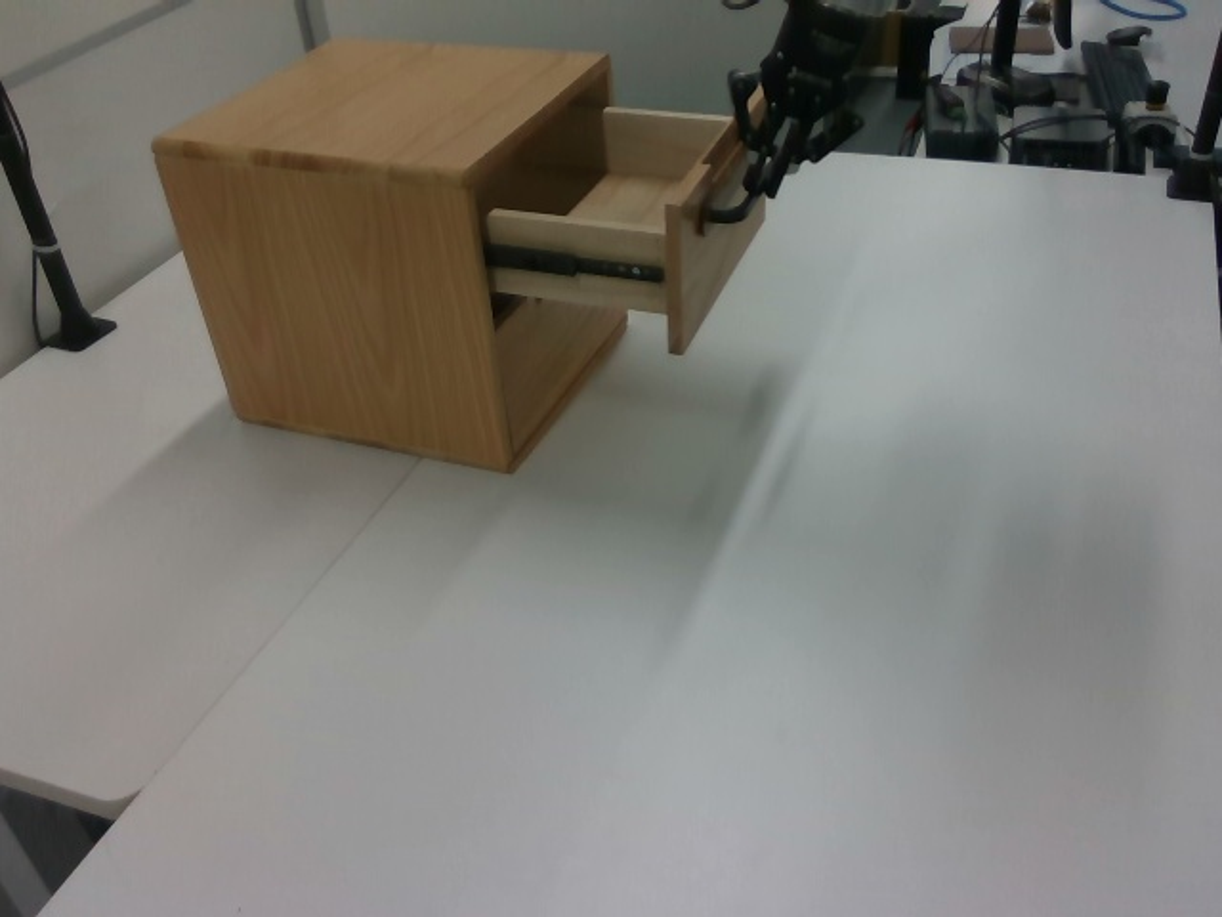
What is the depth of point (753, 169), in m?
1.095
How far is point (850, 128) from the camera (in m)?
1.073
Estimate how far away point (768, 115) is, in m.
1.082
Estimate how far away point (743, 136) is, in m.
1.071
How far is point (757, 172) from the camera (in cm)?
109.3
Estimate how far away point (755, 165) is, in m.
1.093
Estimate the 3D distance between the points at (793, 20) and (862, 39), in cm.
6.2
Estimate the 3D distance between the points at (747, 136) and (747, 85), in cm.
4.6
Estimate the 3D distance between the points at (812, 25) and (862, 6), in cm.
4.4
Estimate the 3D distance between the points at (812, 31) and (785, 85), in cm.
5.8
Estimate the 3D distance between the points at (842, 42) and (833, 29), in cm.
1.5
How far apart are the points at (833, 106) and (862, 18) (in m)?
0.082
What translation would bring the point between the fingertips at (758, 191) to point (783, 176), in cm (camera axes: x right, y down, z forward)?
2.2, -1.1, -1.4
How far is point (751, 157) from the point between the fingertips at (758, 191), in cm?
3.7
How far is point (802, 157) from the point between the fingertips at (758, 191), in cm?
5.2
